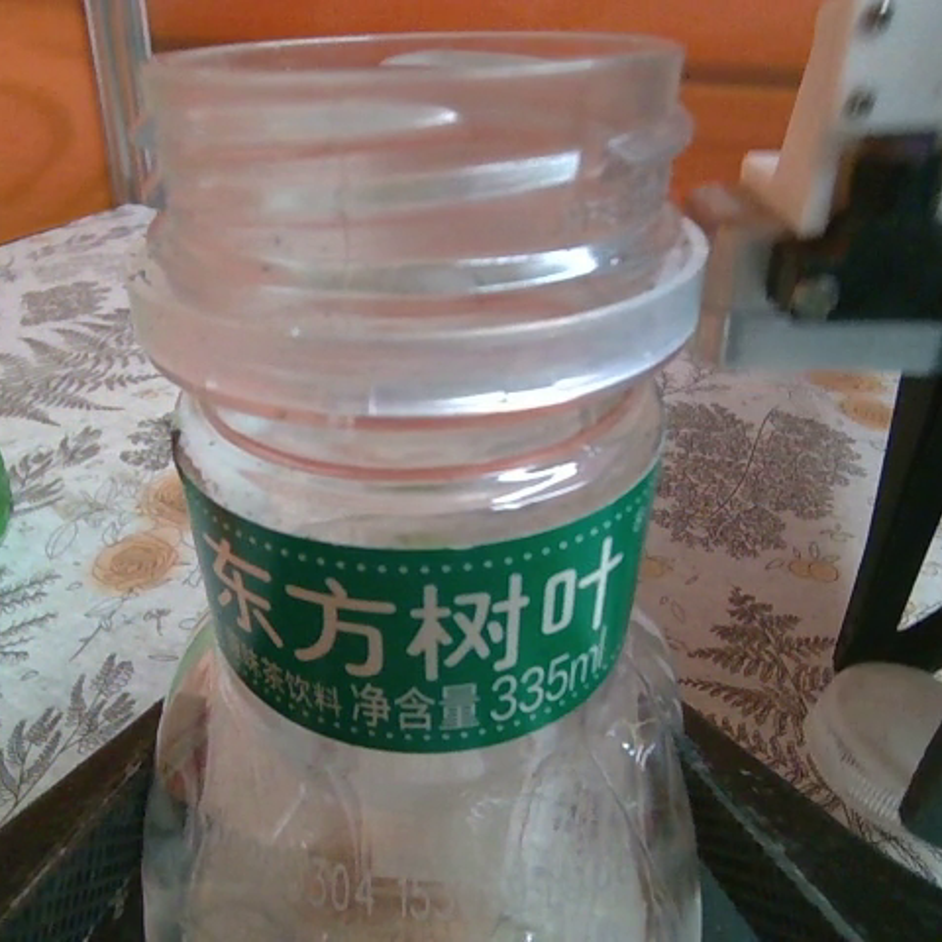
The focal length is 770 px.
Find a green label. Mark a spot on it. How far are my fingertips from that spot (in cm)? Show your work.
Where the fingertips would meet: pixel (417, 733), depth ≈ 9.6 cm
Green label: pixel (383, 648), depth ≈ 6.1 cm
Ahead = object depth - fingertip depth = 6.1 - 9.6 = -3.5 cm
Right of the fingertips ≈ -0.3 cm
Down from the fingertips ≈ -1.9 cm
Total distance = sqrt(ahead^2 + right^2 + down^2) = sqrt((-3.5)^2 + (-0.3)^2 + (-1.9)^2) = 4.0 cm
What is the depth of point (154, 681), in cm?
21.1
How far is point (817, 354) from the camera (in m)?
0.12
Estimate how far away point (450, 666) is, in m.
0.06
